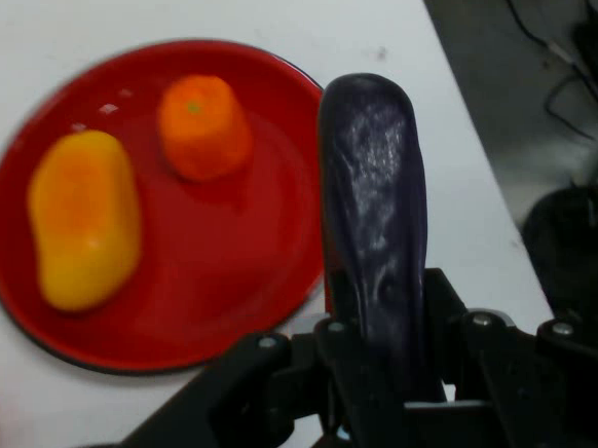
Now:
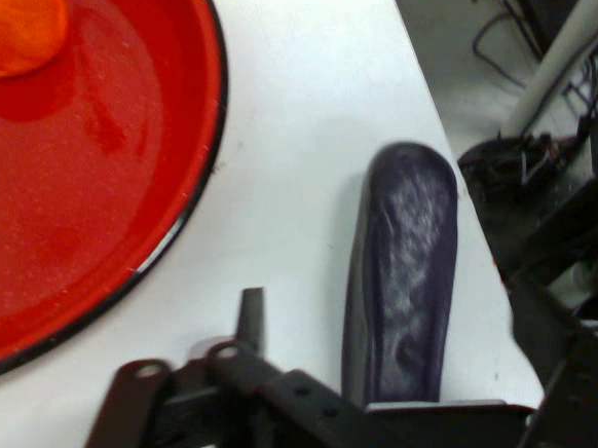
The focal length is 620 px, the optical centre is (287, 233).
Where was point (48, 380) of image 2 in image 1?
hidden
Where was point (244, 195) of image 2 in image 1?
hidden
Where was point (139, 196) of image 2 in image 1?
[301, 253]
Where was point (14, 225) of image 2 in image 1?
[226, 273]
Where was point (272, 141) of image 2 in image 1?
hidden
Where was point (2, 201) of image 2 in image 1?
[217, 258]
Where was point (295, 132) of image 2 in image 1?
hidden
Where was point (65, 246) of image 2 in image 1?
[257, 285]
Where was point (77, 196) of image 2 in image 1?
[262, 254]
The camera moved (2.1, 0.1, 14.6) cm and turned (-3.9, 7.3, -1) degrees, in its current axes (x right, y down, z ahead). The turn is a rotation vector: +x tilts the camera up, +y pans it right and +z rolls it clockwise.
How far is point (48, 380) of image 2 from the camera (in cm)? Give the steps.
Match in image 1: hidden, so can't triangulate
Depth ≈ 24.7 cm
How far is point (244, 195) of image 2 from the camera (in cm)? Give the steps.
Match in image 1: hidden, so can't triangulate
Depth ≈ 28.4 cm
